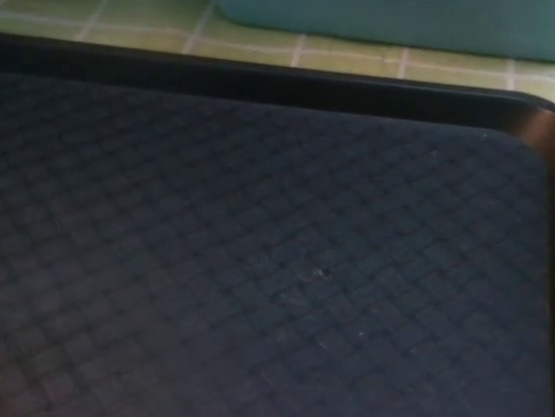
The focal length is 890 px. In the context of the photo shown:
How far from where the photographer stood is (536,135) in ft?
1.111

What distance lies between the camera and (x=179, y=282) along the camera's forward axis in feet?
0.964

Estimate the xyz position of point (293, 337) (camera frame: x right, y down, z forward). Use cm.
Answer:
(0.5, 4.0, 27.3)

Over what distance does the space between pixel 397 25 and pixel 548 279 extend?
0.497 feet

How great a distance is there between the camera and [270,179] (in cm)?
32.8

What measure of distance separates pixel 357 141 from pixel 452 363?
11.1 cm

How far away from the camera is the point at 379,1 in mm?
380

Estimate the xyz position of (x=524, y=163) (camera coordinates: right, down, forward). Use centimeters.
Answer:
(9.3, -1.7, 33.0)

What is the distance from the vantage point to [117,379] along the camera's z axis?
26.7 centimetres

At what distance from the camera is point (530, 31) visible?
37.6cm

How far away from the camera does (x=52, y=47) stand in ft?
1.244

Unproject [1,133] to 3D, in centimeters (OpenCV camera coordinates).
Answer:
(-10.3, -2.8, 35.6)

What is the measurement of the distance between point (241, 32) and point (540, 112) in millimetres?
144

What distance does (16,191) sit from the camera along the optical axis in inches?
13.02

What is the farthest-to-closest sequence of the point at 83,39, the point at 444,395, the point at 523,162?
the point at 83,39 > the point at 523,162 > the point at 444,395

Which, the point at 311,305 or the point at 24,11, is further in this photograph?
the point at 24,11

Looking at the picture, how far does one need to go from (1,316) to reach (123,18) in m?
0.178

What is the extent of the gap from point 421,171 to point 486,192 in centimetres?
2.6

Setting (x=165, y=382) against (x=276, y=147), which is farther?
(x=276, y=147)

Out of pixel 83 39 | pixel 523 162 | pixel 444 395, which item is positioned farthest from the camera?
pixel 83 39

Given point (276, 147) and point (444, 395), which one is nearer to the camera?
point (444, 395)

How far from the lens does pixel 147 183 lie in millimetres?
331

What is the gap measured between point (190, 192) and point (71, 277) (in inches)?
2.06
